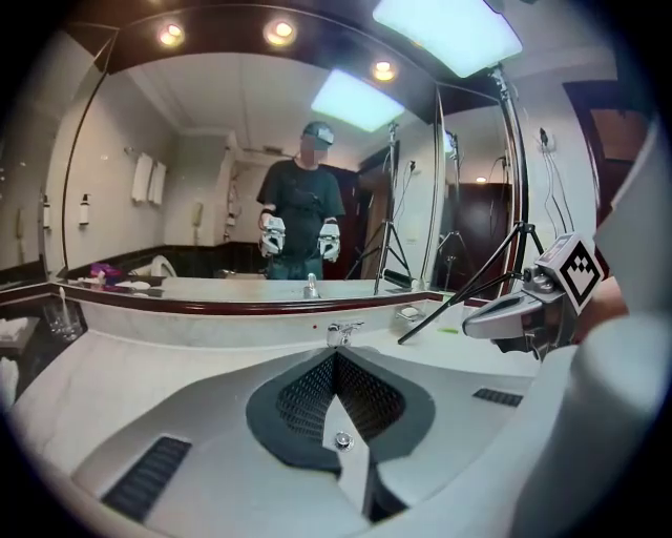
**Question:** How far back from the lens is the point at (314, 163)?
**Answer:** 86.9 cm from the camera.

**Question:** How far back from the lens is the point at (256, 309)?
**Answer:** 34.4 cm from the camera.

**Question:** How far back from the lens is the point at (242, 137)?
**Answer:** 135.1 cm from the camera.

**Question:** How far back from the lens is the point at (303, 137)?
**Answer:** 75.6 cm from the camera.

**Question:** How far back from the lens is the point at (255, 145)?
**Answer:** 147.7 cm from the camera.

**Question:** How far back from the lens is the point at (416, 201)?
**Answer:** 95.4 cm from the camera.

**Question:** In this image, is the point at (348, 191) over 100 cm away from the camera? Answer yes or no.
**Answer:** Yes

